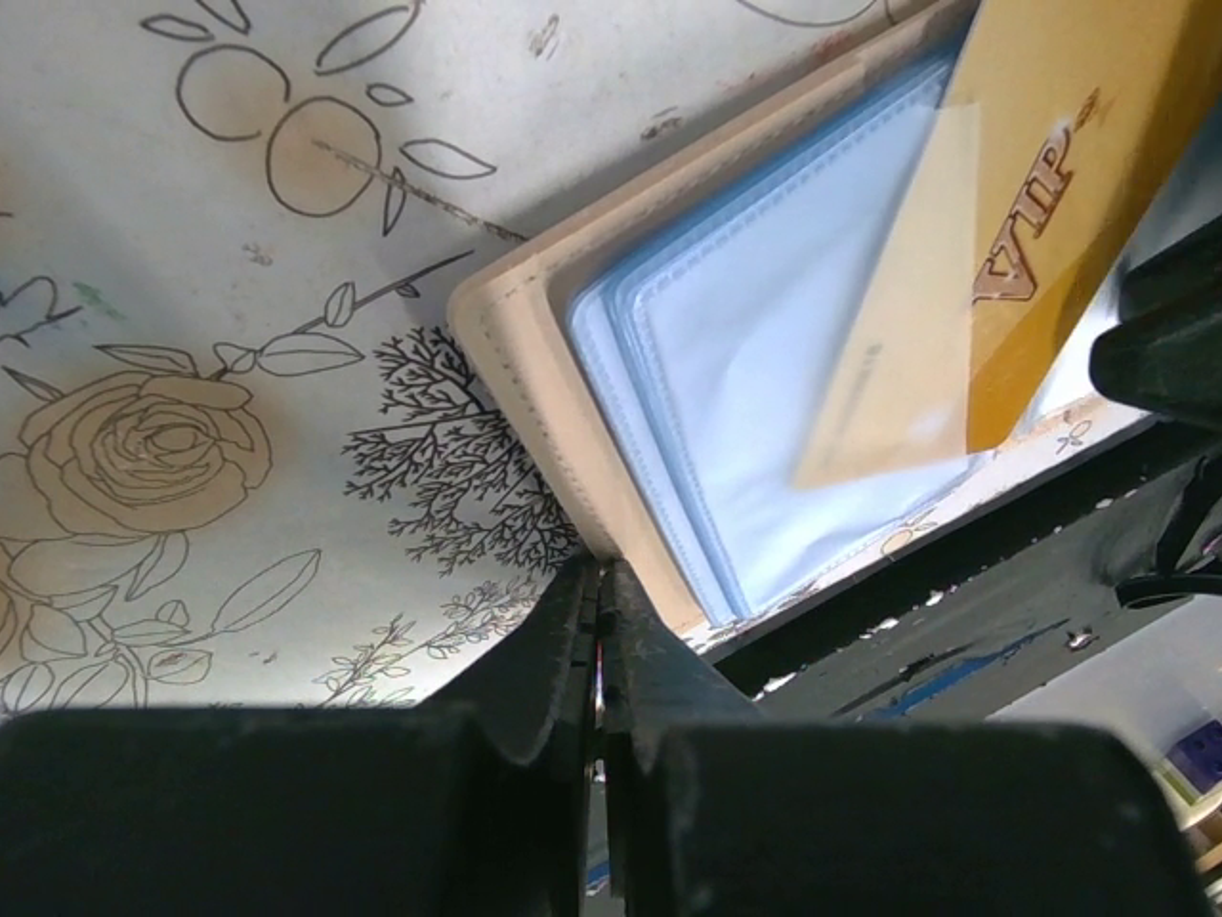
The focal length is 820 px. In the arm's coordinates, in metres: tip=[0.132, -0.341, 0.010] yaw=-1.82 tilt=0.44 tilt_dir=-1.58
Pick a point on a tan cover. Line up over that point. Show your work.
Tan cover: at (510, 300)
Where the gripper would land: (593, 567)
Offset right in the picture ≈ -0.012 m
Offset up in the picture ≈ 0.062 m
Picture right, in the arm's axes = (cos(yaw), sin(yaw)) = (cos(-1.82), sin(-1.82)) = (-0.247, -0.969)
Picture up, in the arm's axes = (-sin(yaw), cos(yaw)) = (0.969, -0.247)
Move = offset right · picture right + offset up · picture up = -0.012 · (-0.247, -0.969) + 0.062 · (0.969, -0.247) = (0.063, -0.004) m
New position = tip + move = (0.132, -0.341) + (0.063, -0.004) = (0.195, -0.345) m
Distance to move = √(0.063² + (-0.004)²) = 0.063 m
Lined up before the move (within 0.02 m)? 0.063 ≥ 0.02, so no
